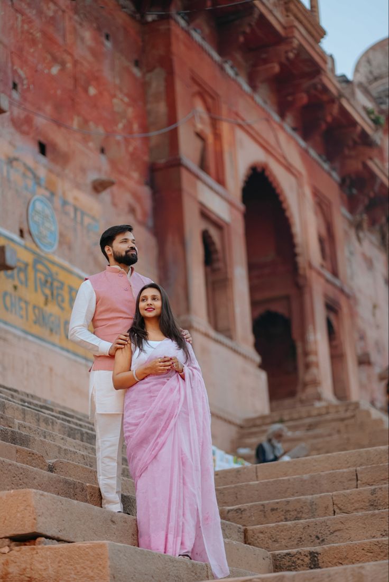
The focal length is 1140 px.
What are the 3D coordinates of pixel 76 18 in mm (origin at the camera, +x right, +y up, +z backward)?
(-1329, 3063, -12867)

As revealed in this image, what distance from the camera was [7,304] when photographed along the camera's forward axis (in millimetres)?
10312

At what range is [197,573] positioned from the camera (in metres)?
4.43

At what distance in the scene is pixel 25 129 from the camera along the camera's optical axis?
1141 cm

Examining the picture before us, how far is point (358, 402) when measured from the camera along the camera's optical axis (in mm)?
12828

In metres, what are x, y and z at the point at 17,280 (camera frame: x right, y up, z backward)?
(-1.64, 0.10, -10.57)

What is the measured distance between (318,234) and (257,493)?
1160 centimetres

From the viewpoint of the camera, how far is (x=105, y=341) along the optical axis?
5.16 meters

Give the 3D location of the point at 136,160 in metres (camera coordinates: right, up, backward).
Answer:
(-0.70, 1.56, -13.72)

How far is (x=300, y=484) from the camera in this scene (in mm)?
7230

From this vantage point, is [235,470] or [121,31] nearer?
[235,470]

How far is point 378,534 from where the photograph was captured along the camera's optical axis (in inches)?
244

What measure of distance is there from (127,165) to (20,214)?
2773 millimetres

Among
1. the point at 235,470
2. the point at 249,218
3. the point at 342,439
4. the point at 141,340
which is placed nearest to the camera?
the point at 141,340

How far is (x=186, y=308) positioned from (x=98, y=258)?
158 centimetres

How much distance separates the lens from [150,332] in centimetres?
512

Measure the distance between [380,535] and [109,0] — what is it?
30.3ft

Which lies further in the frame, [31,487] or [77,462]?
[77,462]

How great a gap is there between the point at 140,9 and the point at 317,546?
1000cm

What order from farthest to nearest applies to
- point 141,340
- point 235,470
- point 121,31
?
point 121,31 > point 235,470 > point 141,340

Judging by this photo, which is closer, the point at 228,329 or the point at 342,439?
the point at 342,439

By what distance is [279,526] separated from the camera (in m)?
6.38

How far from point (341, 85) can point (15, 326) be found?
1213cm
